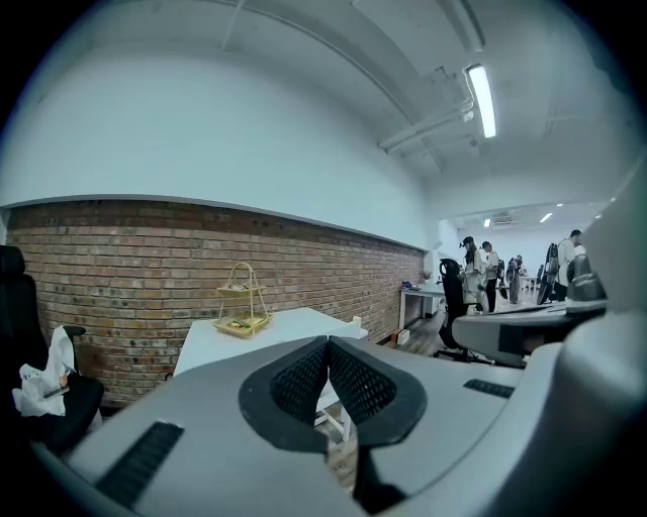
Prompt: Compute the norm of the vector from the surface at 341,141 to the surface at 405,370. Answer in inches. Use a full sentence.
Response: A string stretched from the surface at 341,141 to the surface at 405,370 would measure 73 in.

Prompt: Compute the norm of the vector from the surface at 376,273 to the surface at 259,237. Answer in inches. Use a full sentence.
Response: A string stretched from the surface at 376,273 to the surface at 259,237 would measure 55 in.

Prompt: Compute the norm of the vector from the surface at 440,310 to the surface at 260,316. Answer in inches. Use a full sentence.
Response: A string stretched from the surface at 440,310 to the surface at 260,316 would measure 161 in.

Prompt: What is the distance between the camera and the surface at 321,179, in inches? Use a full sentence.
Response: From the viewpoint of this photo, the surface at 321,179 is 47 in away.

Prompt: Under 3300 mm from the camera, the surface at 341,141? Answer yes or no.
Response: yes

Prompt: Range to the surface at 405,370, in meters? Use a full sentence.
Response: The camera is separated from the surface at 405,370 by 0.06 m.

